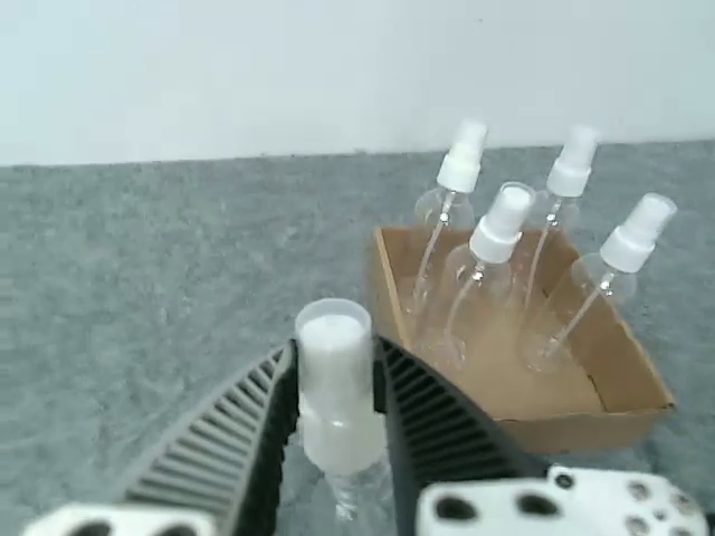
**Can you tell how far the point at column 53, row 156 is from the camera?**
43.3 cm

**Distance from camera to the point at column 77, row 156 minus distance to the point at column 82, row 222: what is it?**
8.1 cm

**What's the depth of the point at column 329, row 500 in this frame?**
25.8 cm

